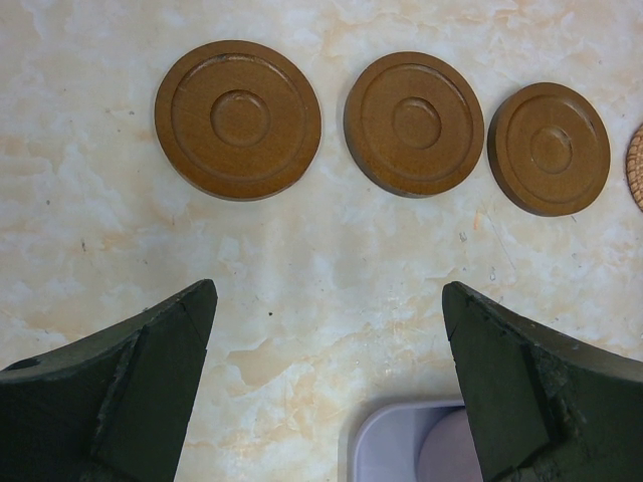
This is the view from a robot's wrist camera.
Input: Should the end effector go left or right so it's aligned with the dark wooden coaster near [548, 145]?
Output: Right!
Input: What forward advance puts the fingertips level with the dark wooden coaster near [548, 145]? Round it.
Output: 19 cm in the pointing direction.
